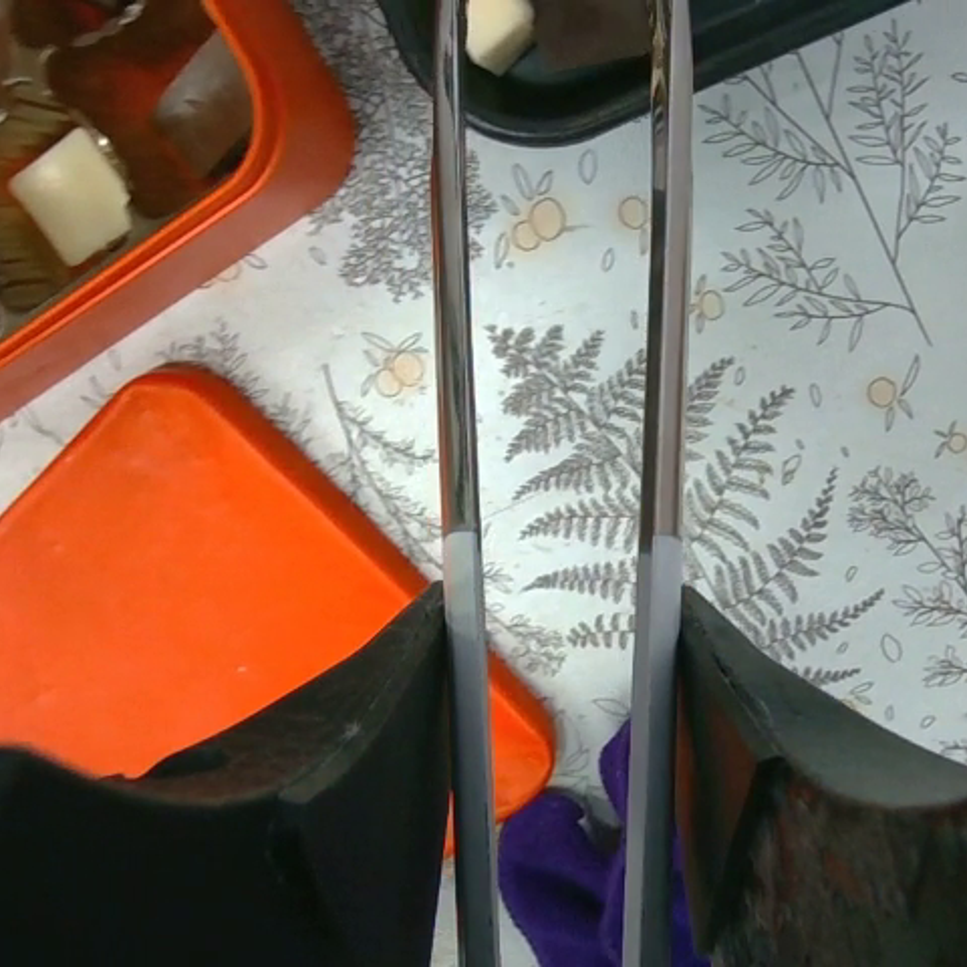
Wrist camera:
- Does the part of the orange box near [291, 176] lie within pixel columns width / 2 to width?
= no
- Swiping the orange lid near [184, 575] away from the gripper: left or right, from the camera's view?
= left
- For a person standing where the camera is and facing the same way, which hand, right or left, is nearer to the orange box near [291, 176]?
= left
